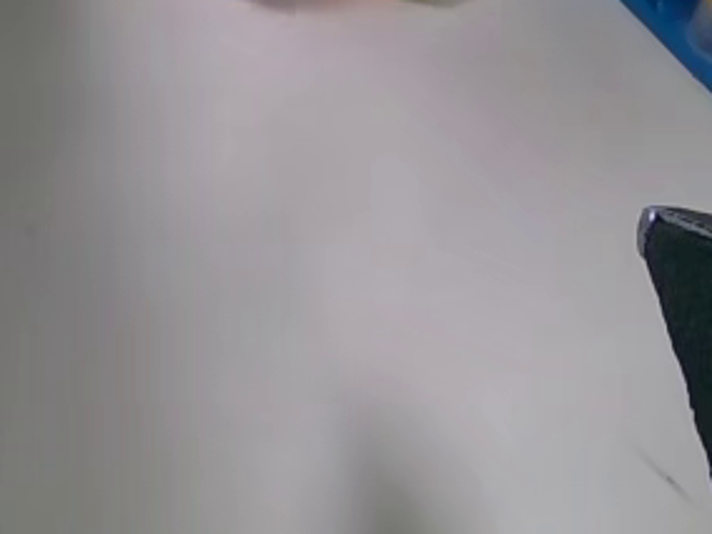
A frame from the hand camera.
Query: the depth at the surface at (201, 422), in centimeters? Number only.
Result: 20.0
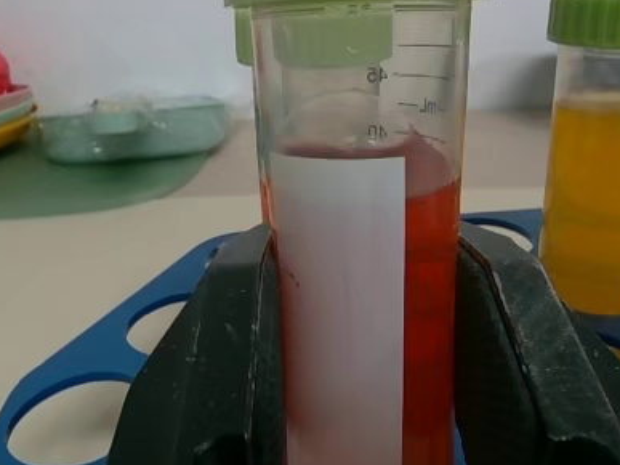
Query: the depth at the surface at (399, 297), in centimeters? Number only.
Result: 7.5
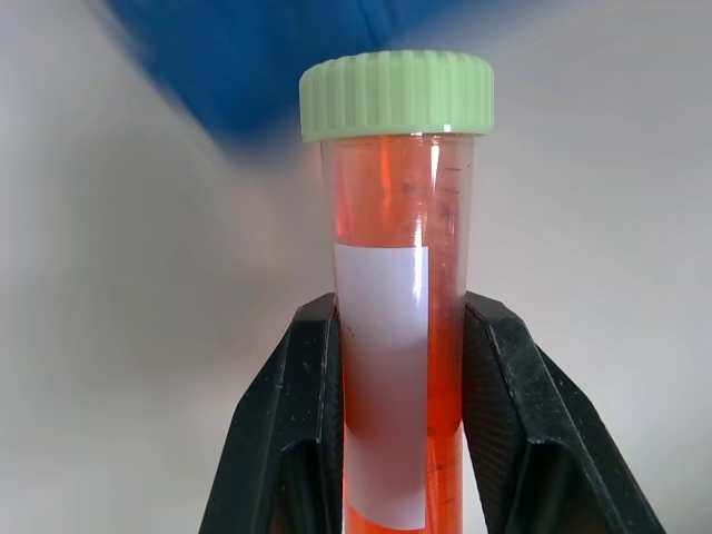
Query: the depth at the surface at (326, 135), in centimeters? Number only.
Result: 7.3
